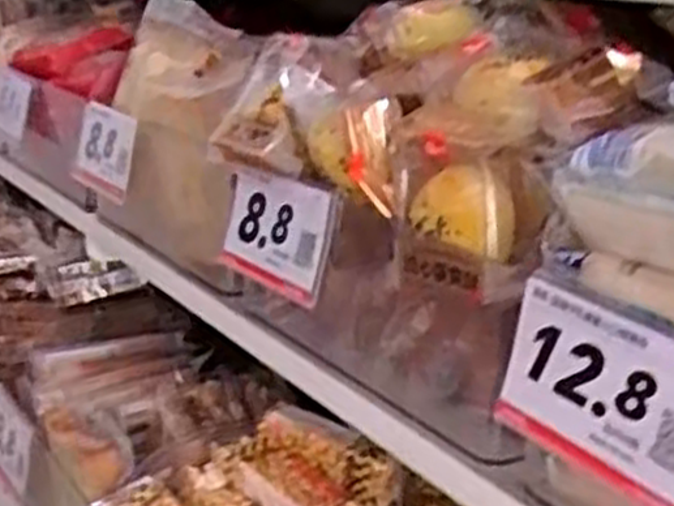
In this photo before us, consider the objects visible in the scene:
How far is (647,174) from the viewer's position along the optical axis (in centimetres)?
36.0

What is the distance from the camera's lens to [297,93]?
0.522m

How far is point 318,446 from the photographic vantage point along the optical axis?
0.634 meters

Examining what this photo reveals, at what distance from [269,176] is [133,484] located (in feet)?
0.738

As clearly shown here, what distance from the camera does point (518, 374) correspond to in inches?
15.97

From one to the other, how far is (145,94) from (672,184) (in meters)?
0.431

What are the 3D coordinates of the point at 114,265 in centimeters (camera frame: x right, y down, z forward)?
(-19.5, 1.1, 86.1)

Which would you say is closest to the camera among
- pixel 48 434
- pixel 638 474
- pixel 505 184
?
pixel 638 474

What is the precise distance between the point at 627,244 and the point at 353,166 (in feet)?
0.498

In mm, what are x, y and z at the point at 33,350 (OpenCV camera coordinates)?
(-253, 81, 817)

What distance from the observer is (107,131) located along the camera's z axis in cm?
72.9

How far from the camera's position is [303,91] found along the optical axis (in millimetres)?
522

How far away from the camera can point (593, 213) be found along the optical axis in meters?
0.374

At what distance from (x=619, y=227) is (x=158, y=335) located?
1.901 feet

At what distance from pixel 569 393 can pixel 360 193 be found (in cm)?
15.8

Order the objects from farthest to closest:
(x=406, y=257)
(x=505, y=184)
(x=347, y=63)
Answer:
(x=347, y=63) > (x=406, y=257) > (x=505, y=184)

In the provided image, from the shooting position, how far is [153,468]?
646mm

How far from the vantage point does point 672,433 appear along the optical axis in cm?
34.7

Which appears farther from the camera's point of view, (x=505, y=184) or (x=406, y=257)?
(x=406, y=257)

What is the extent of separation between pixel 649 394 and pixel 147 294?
0.606m

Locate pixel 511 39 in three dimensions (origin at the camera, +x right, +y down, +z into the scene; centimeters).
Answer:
(8.4, -10.2, 48.2)

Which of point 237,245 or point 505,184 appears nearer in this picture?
point 505,184

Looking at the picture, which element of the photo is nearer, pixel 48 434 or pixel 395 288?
pixel 395 288
